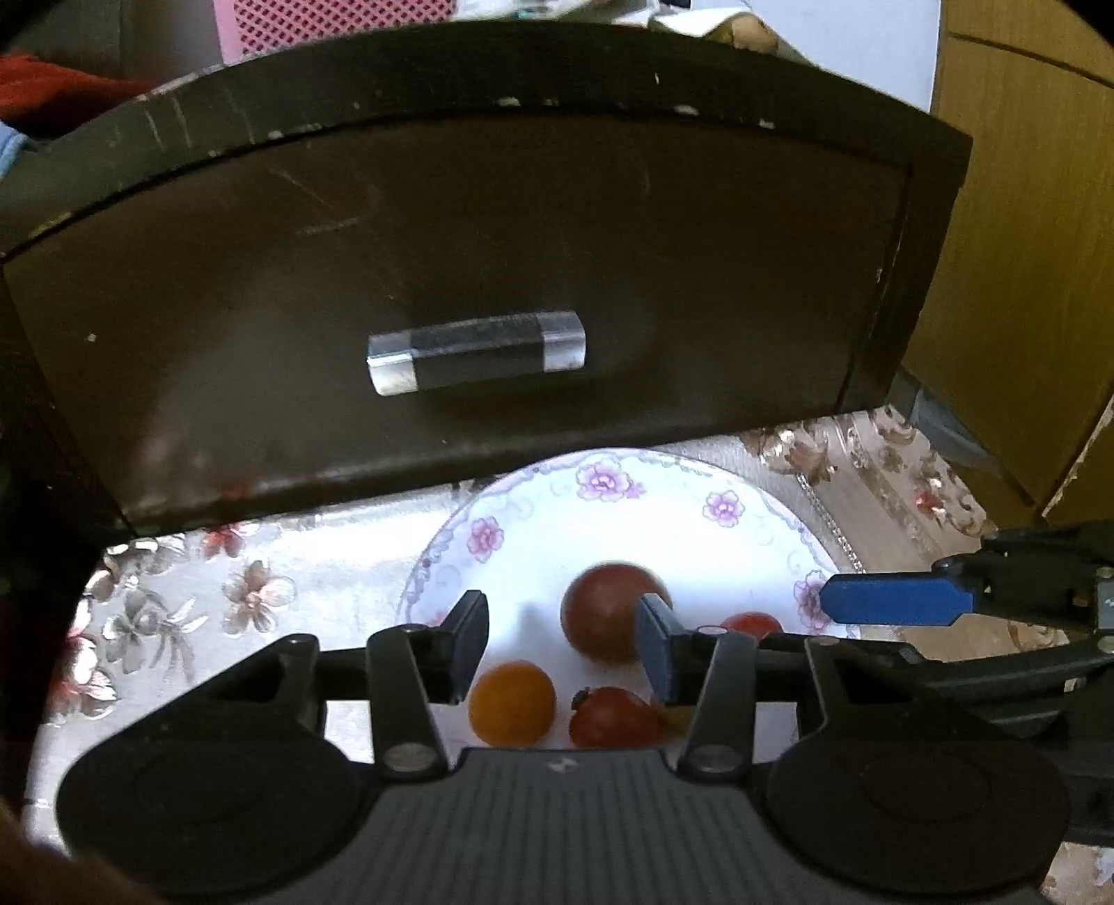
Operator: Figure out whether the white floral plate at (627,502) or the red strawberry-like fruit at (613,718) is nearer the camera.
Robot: The red strawberry-like fruit
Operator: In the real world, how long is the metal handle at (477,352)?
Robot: 3.5 in
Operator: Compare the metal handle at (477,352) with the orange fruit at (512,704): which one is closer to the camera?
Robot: The orange fruit
